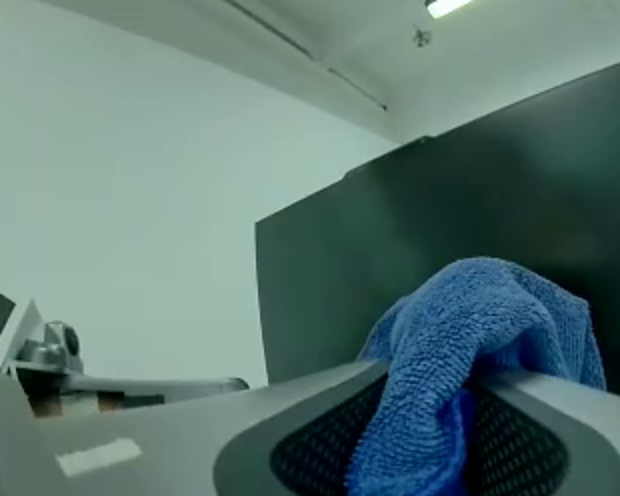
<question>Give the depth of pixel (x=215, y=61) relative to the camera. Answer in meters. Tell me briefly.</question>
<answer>The z-distance from the camera to pixel (x=215, y=61) is 2.13 m.</answer>
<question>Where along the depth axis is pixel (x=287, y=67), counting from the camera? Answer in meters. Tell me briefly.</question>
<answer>Measured from the camera, pixel (x=287, y=67) is 2.62 m away.</answer>
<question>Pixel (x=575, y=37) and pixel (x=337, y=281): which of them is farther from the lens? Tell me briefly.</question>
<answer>Of pixel (x=575, y=37) and pixel (x=337, y=281), the one with the larger depth is pixel (x=575, y=37).</answer>
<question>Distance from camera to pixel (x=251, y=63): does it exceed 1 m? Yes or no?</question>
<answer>yes</answer>
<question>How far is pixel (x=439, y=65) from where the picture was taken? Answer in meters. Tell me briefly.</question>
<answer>In this image, the depth of pixel (x=439, y=65) is roughly 2.88 m.</answer>
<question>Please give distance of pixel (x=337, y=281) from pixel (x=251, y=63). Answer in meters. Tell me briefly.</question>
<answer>distance from pixel (x=337, y=281) to pixel (x=251, y=63) is roughly 2.57 m</answer>
